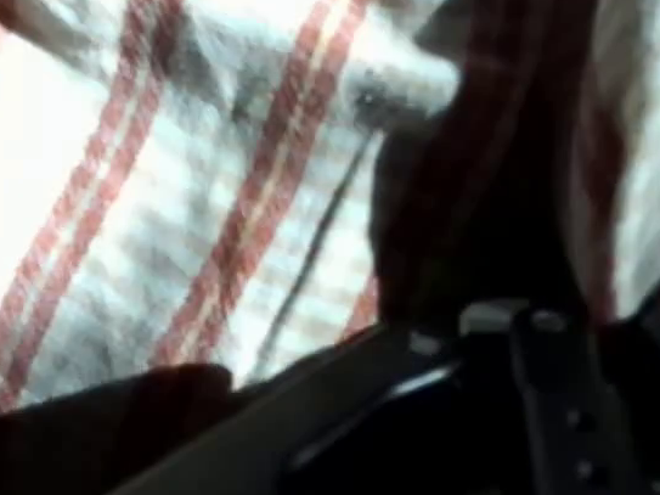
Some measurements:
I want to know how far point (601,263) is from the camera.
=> 136 millimeters
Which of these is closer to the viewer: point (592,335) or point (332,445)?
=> Point (332,445)
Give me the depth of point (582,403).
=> 100 millimeters
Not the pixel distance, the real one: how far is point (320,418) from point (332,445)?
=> 4 millimeters
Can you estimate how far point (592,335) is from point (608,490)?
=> 41 millimeters
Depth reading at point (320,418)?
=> 106 millimeters
